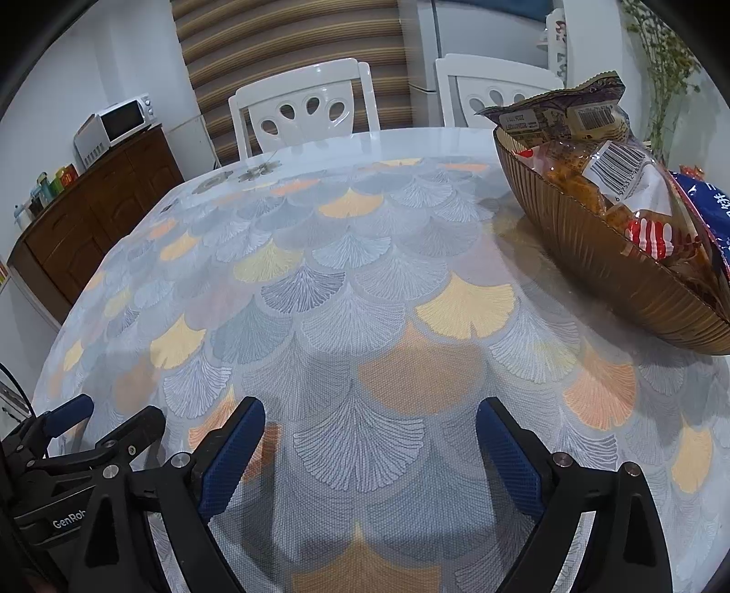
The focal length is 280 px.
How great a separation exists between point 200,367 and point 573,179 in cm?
24.2

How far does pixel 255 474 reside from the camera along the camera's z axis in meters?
0.106

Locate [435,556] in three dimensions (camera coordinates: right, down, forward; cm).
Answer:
(2.6, 8.9, 7.7)

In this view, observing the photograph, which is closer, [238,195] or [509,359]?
[509,359]

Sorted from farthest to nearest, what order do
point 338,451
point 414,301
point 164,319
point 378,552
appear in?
point 164,319 > point 414,301 > point 338,451 > point 378,552

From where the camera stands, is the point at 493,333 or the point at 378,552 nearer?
the point at 378,552

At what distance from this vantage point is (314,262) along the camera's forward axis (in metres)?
0.189

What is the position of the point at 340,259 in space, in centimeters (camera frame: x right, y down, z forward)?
(-1.8, -4.3, 18.7)

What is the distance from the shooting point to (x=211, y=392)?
0.135 meters

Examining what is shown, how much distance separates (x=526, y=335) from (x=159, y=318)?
25.6 cm

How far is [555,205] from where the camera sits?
3.80 inches

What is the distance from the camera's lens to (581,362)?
0.112m

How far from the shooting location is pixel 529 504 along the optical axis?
0.186 feet

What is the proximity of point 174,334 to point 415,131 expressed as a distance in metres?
0.480

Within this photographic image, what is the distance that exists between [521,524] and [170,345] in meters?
0.225

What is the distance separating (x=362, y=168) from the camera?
1.001 feet

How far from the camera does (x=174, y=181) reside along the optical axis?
1.254 metres

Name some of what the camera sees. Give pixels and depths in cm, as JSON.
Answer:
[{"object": "bench", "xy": [346, 273], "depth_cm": 17.7}]
